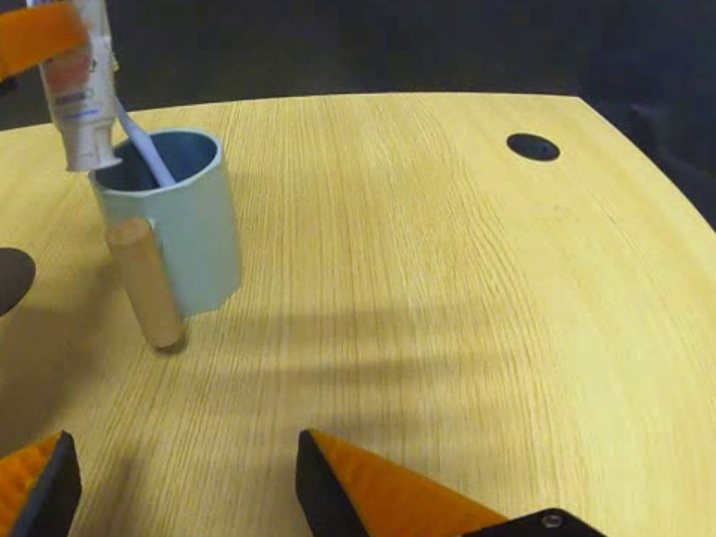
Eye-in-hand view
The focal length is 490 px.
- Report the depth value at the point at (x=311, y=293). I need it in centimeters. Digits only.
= 30.0
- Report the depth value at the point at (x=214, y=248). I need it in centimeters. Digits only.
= 25.5
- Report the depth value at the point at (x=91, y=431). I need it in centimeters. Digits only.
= 21.5
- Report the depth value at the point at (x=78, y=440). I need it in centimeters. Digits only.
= 21.0
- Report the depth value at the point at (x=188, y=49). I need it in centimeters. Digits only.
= 44.3
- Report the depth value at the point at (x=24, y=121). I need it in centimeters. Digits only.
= 48.0
